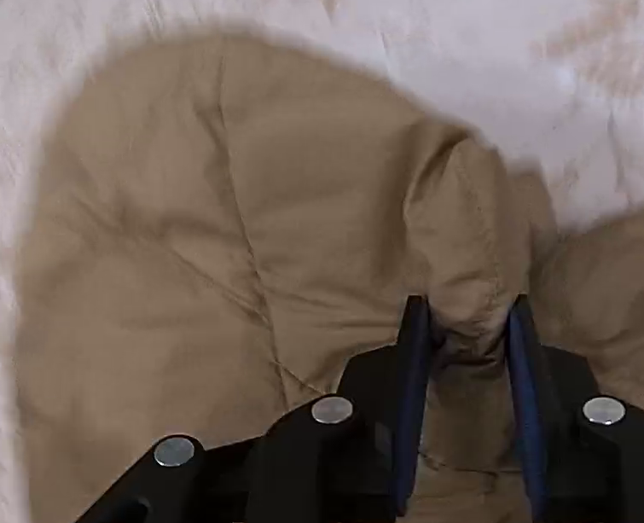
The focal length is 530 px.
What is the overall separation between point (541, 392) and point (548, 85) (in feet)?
0.756

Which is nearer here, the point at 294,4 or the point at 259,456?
the point at 259,456

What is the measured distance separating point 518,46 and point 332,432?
0.903 ft

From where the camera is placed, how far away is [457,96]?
0.285m

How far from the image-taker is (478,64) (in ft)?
0.936

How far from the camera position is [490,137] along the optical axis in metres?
0.265

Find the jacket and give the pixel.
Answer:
[456,235]

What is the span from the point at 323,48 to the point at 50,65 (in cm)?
46.1

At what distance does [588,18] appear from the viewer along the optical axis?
0.848 ft

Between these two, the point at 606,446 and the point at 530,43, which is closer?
the point at 606,446

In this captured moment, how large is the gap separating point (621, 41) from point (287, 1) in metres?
0.267

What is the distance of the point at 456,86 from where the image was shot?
0.944 ft

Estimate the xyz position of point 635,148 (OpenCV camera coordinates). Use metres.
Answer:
(0.155, -0.054, 0.224)

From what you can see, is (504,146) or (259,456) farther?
(504,146)

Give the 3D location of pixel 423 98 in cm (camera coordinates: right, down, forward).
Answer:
(5.8, -9.6, 29.5)

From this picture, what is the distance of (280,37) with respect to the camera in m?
0.380

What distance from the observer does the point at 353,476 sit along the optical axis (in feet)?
0.236

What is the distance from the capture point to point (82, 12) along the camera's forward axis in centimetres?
61.9
